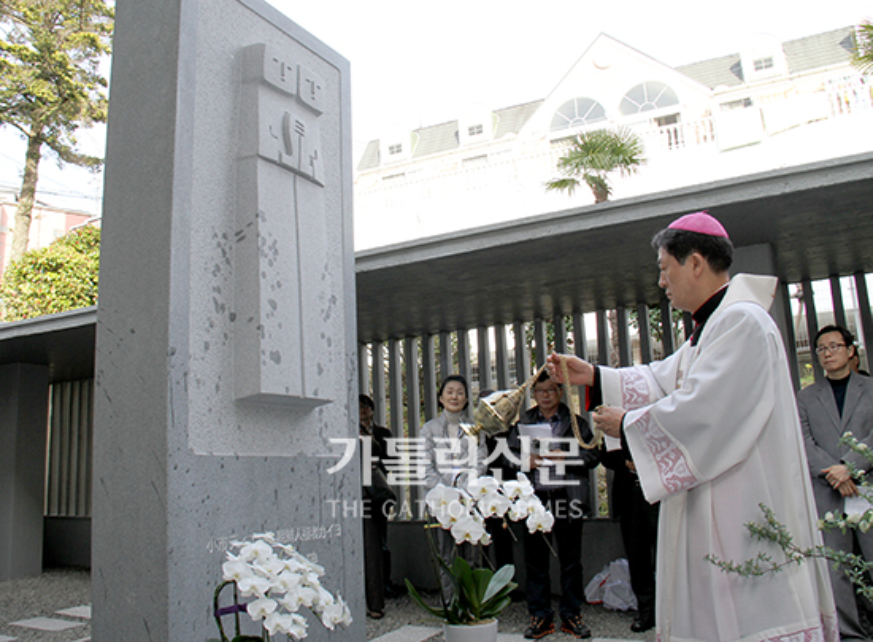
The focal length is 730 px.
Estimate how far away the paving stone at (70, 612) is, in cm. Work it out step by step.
Edge pixels: (55, 612), (91, 615)
Real size ≈ 31.8 cm
Size in pixels = sqrt((91 - 55)^2 + (615 - 612)^2) = 36 px
Depth = focal length * real size / size in pixels = 730 * 31.8 / 36 = 644.8 cm
